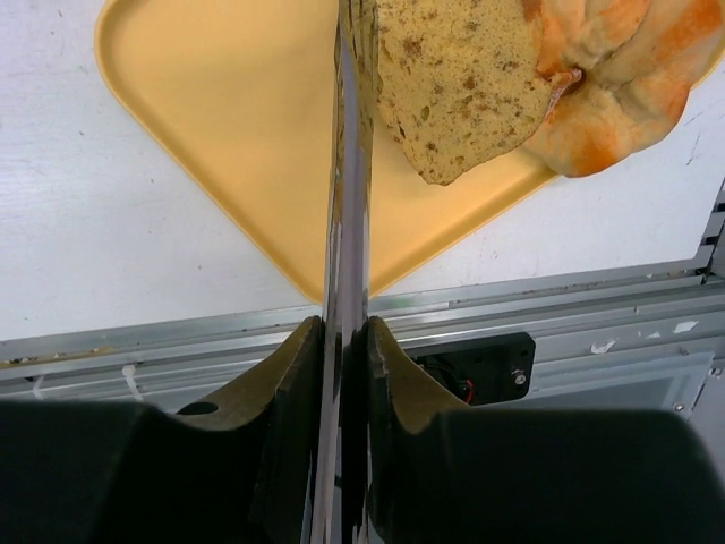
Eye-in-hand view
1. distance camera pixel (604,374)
I'd estimate 40.7 cm.
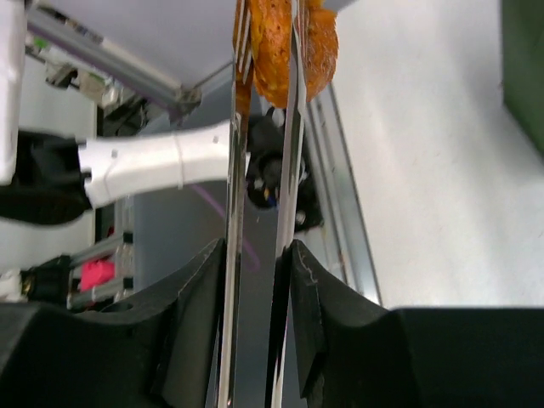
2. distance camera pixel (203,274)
I'd estimate 10.1 cm.
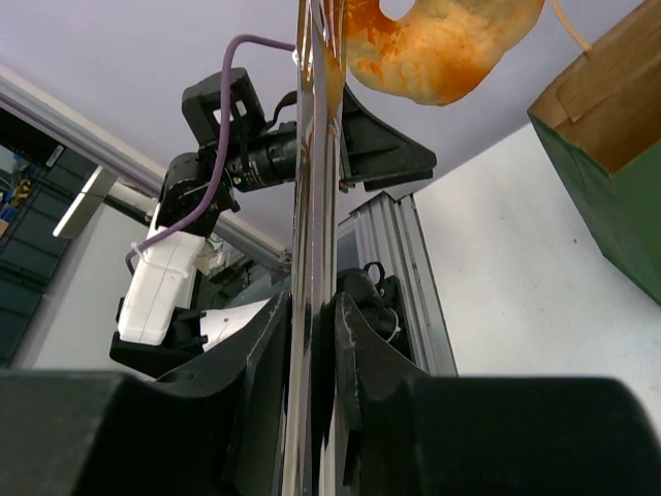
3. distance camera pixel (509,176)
I'd estimate 66.5 cm.
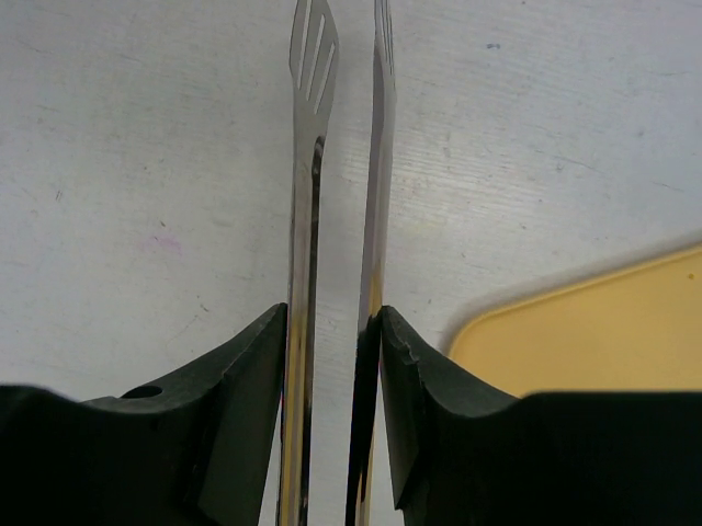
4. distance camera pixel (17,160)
I'd estimate 25.8 cm.
